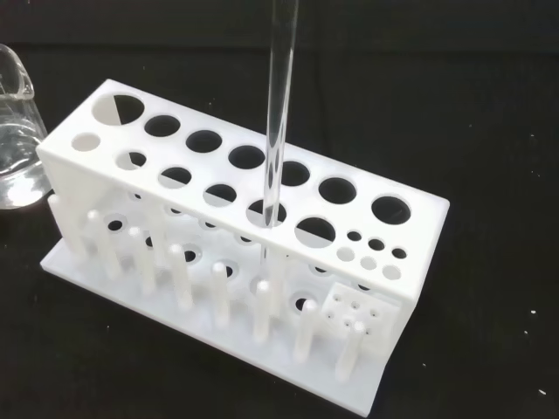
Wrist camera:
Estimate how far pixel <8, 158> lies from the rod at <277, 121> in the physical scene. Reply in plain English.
I get 23.5 centimetres.
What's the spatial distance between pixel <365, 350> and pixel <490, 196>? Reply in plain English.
Roughly 17.7 centimetres in a straight line.
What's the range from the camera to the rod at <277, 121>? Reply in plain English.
I'd estimate 20.9 centimetres.
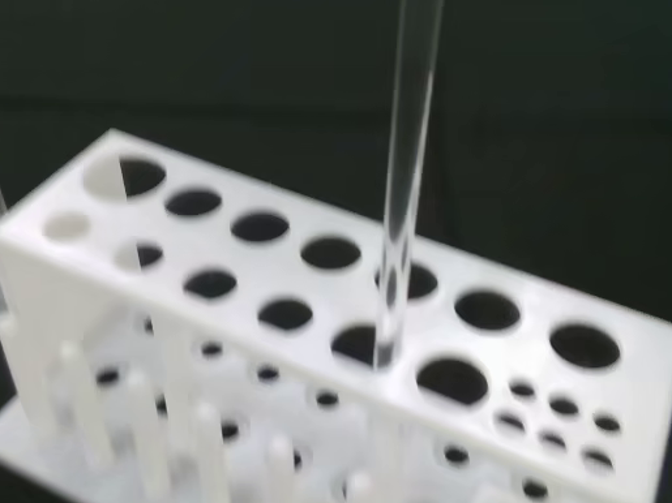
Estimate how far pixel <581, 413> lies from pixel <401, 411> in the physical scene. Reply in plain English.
I get 5.2 centimetres.
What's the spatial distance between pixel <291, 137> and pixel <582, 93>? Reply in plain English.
Roughly 19.7 centimetres in a straight line.
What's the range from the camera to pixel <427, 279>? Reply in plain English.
I'd estimate 28.8 centimetres.
